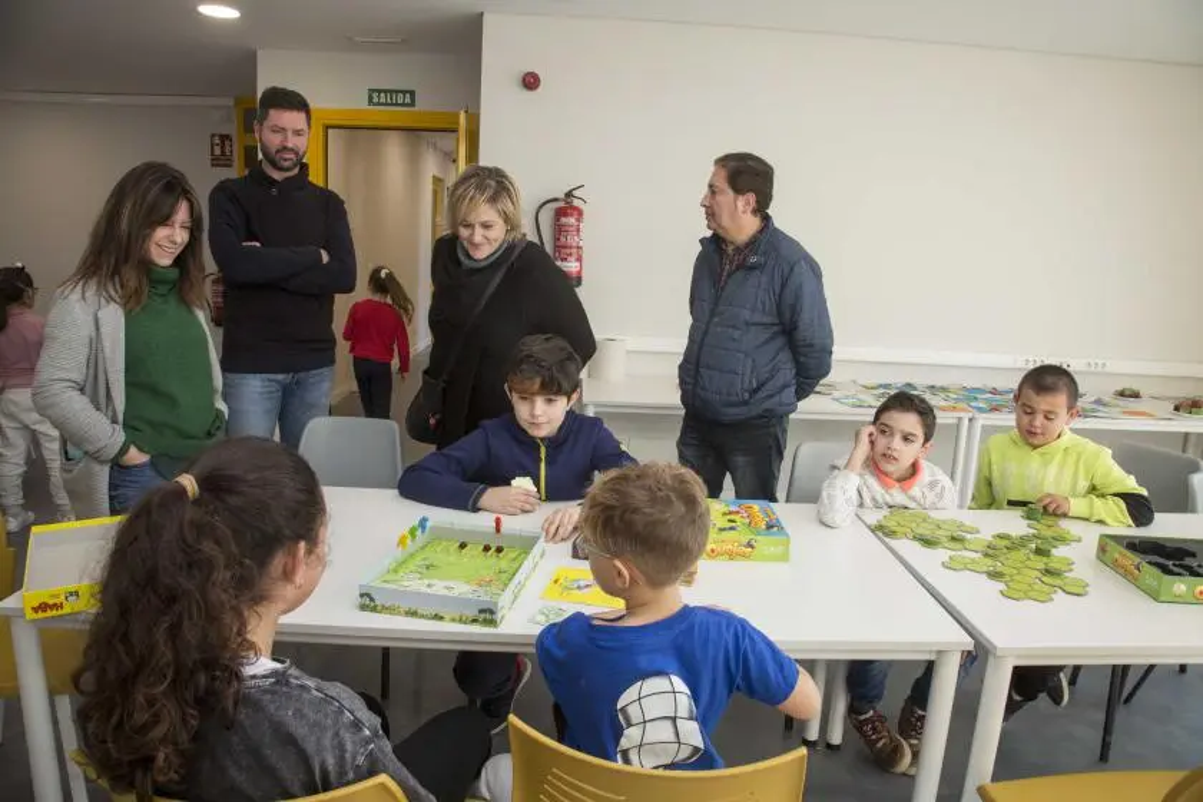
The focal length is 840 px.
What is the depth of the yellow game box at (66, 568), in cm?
150.2
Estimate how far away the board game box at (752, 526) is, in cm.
197.9
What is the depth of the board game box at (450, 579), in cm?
167.2
